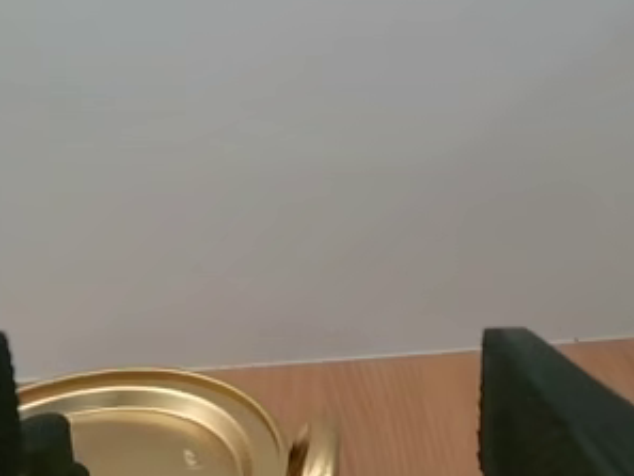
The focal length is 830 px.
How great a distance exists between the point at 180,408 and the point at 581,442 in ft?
0.95

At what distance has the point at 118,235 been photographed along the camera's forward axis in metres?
0.49

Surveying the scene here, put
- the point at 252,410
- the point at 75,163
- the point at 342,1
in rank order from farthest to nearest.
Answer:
the point at 75,163 > the point at 342,1 > the point at 252,410

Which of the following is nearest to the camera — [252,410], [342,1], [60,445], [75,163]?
[60,445]

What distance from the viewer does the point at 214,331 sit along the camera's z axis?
517 millimetres

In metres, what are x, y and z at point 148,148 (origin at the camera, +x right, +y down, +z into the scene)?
(-0.095, -0.051, 0.468)

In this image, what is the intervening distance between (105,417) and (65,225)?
6.57 inches

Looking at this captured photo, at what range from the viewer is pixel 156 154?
0.47m

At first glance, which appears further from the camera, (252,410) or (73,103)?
(73,103)

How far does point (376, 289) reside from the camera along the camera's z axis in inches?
19.75

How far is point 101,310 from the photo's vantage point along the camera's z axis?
1.685 ft

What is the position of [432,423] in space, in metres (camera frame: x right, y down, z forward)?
(0.061, 0.098, 0.450)

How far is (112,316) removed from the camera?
1.689 feet

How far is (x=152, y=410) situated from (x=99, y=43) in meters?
0.20

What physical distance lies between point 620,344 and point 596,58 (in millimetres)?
175

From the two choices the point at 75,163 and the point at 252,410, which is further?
the point at 75,163

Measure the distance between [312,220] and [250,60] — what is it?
100 mm

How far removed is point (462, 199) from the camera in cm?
47.7

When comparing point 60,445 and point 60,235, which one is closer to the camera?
point 60,445

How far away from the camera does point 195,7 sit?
1.421 ft

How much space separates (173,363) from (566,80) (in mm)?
290

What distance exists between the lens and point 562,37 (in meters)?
0.44

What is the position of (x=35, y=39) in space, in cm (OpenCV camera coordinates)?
(-15.2, -10.7, 44.2)
